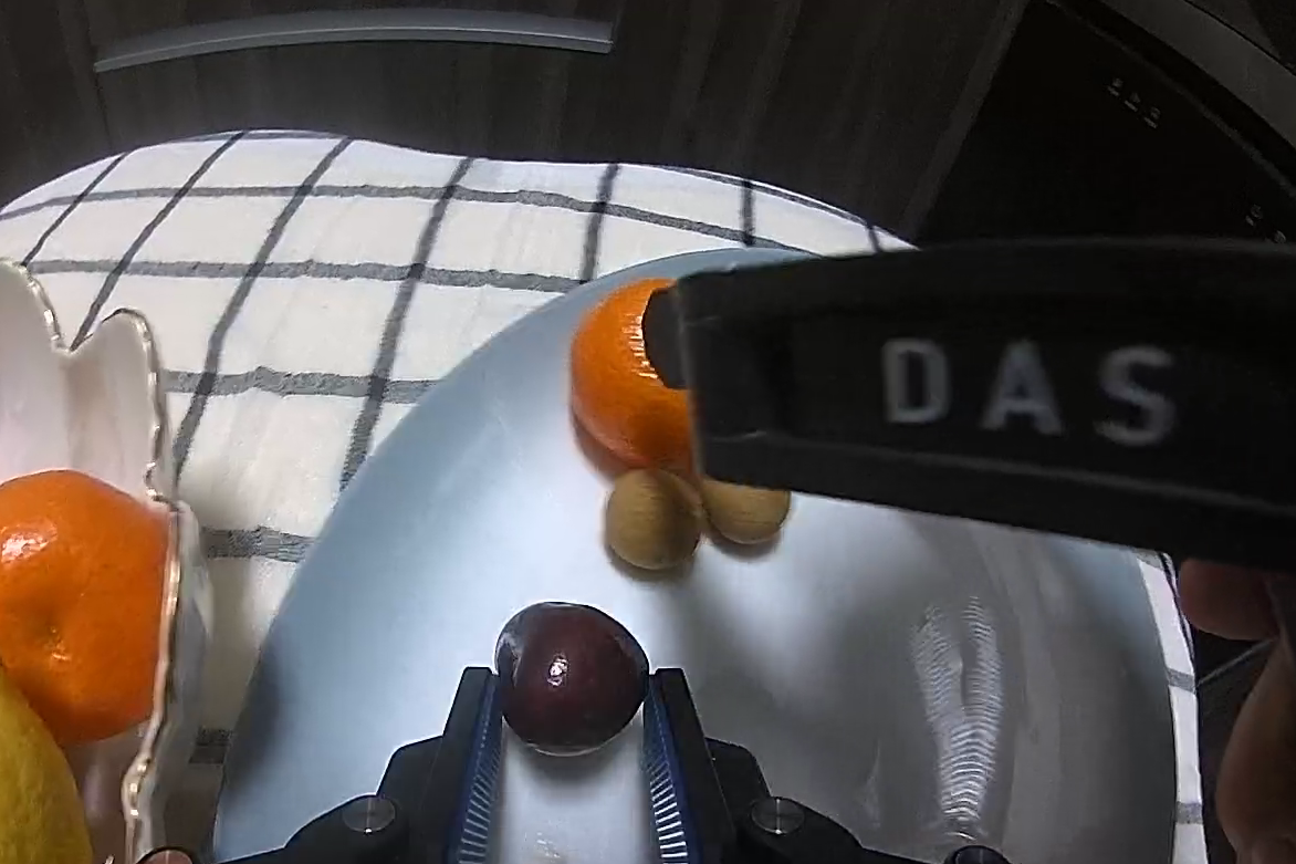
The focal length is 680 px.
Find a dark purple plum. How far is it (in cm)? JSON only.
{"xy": [572, 676], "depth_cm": 11.0}
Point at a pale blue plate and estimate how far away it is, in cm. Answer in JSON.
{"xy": [968, 762], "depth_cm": 14.3}
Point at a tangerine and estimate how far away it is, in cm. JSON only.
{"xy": [55, 602], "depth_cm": 7.8}
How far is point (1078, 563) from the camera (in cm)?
16.7
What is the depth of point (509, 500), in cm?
16.2
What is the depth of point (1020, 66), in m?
0.456
